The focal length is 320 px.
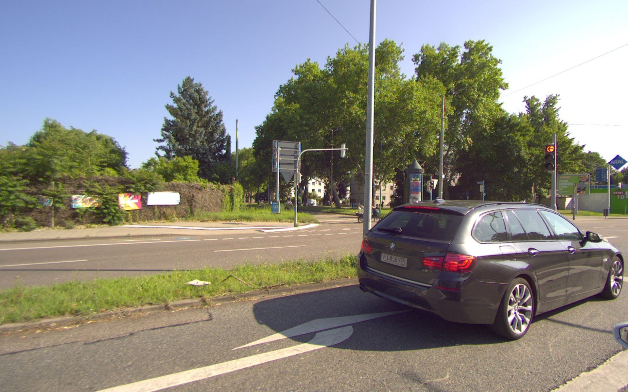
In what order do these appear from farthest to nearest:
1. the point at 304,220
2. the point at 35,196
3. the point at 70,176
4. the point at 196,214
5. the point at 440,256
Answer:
the point at 304,220
the point at 196,214
the point at 70,176
the point at 35,196
the point at 440,256

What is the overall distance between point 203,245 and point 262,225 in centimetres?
806

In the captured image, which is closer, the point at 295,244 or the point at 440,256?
the point at 440,256

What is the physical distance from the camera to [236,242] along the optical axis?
10474 mm

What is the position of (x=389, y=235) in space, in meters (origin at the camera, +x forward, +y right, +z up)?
(3.74, 0.85, -0.42)

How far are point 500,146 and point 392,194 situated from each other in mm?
28255

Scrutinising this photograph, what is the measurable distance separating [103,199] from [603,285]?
60.5ft

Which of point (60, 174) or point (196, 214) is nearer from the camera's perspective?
point (60, 174)

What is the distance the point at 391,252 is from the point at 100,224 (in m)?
15.4

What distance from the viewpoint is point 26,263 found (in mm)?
6842

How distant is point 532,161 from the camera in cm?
4643

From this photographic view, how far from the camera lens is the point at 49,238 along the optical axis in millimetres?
11269

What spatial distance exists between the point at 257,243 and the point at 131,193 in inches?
419

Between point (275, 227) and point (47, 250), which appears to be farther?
point (275, 227)

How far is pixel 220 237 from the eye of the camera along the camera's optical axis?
11.8 m

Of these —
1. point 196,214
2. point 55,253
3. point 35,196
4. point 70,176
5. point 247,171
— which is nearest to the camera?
point 55,253

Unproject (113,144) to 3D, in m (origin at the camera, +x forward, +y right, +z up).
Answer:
(39.24, -24.65, 6.34)

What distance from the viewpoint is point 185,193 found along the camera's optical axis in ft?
67.5

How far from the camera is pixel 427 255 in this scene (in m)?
3.31

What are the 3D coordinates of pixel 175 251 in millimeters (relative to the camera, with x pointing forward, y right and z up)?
(8425, -3692, -1340)

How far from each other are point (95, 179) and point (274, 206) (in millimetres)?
11801

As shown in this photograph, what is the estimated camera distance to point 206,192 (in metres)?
22.2

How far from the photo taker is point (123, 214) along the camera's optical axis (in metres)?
17.0
